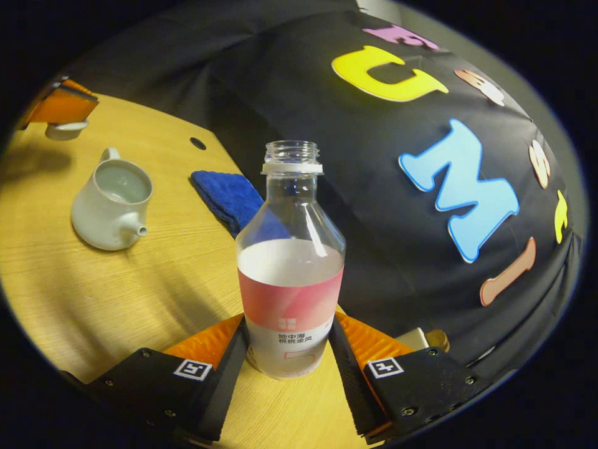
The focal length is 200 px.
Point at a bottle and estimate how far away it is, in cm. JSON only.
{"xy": [289, 241], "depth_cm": 8.5}
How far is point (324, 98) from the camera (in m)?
0.43
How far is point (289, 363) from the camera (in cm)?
10.4
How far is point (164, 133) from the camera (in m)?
0.40
